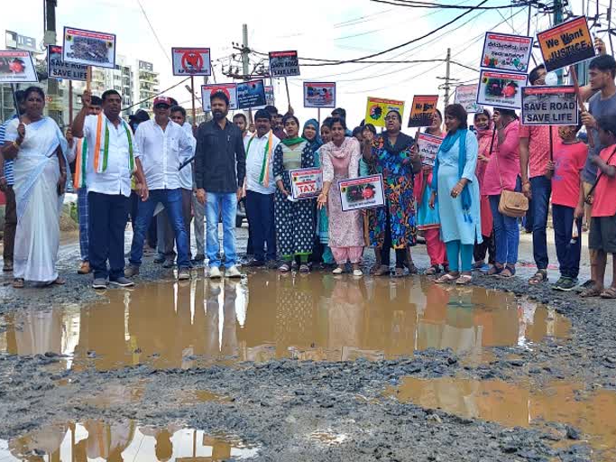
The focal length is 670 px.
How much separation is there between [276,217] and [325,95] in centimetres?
387

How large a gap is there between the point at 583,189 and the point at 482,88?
1905 mm

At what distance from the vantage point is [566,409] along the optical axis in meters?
3.02

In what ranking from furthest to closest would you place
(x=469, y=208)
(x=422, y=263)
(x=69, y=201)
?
(x=69, y=201), (x=422, y=263), (x=469, y=208)

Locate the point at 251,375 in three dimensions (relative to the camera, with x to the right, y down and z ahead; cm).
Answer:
(-30, 76, 353)

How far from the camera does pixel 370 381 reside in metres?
3.39

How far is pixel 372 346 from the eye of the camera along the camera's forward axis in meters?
4.19

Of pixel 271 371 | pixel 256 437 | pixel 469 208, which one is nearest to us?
pixel 256 437

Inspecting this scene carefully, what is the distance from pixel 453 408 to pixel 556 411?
46 centimetres

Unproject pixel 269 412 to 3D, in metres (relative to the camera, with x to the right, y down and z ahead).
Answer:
(-0.17, 0.80, 2.96)

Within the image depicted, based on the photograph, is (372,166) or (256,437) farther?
(372,166)

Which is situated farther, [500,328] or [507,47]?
[507,47]

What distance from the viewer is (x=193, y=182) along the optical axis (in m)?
8.51

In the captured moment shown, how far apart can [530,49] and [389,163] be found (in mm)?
2206

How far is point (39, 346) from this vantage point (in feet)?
13.8

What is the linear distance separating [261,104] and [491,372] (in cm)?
730

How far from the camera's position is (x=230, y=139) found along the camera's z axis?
7.35m

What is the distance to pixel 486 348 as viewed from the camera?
4111 mm

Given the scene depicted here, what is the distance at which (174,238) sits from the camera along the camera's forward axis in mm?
8409

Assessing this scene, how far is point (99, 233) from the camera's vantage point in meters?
6.47

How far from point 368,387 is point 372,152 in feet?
14.3

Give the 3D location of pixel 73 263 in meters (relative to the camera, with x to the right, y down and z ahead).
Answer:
(-3.02, 0.42, 8.65)

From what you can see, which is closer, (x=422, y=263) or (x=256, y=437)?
(x=256, y=437)
